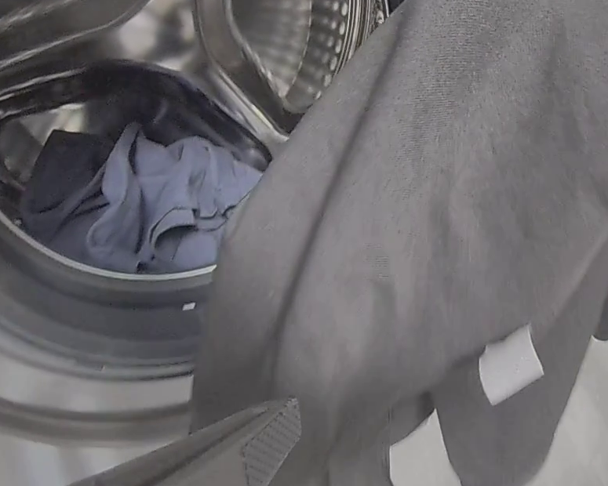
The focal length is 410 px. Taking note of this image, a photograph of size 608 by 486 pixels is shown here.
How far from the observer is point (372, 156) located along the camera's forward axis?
12.8 cm

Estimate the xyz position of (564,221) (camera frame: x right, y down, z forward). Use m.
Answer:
(0.078, -0.006, 0.107)

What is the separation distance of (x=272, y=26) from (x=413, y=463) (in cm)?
60.2

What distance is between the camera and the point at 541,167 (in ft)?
0.350

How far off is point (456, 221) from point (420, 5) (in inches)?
2.87

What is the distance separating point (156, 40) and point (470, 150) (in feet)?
1.332

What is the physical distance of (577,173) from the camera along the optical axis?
10.1 centimetres

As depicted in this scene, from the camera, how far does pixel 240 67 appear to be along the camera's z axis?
0.470m

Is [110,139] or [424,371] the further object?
[110,139]

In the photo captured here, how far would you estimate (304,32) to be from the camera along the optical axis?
1.638 ft

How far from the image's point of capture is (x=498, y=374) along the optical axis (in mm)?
122

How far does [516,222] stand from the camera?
0.115m

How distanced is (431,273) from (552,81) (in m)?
0.074

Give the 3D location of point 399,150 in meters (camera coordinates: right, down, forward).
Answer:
(0.029, -0.029, 0.124)

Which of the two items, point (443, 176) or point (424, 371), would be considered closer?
point (443, 176)

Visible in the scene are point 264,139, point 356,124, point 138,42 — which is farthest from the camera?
point 264,139

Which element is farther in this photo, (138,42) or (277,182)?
(138,42)

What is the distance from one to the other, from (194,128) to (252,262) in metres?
0.388

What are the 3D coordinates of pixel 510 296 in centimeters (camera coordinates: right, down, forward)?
(6.6, 1.9, 12.2)

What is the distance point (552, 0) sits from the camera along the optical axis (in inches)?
3.78

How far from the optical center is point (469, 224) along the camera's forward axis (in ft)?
0.395

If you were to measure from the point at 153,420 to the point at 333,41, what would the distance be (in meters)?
0.464

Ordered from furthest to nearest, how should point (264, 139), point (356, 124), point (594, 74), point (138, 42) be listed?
point (264, 139), point (138, 42), point (356, 124), point (594, 74)
